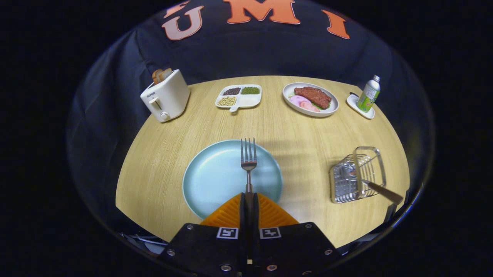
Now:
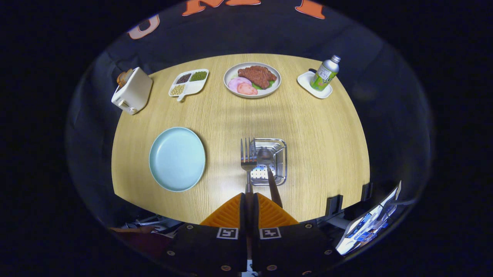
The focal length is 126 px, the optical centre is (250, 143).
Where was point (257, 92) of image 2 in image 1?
[320, 111]
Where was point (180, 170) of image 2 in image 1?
hidden
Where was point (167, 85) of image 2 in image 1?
[210, 96]
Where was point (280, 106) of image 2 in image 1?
[343, 126]
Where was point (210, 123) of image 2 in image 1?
[276, 140]
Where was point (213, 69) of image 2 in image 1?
[264, 86]
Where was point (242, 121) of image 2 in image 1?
[314, 140]
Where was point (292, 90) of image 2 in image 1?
[346, 112]
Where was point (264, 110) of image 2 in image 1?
[331, 129]
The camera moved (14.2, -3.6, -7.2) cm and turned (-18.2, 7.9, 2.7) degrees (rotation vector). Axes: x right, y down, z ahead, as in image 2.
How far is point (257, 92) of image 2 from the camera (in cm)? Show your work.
Same point in image 1: (320, 111)
Lens distortion: too large to triangulate
Estimated depth ~ 38.6 cm
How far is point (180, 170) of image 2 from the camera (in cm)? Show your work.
Same point in image 1: hidden, so can't triangulate
Estimated depth ~ 31.7 cm
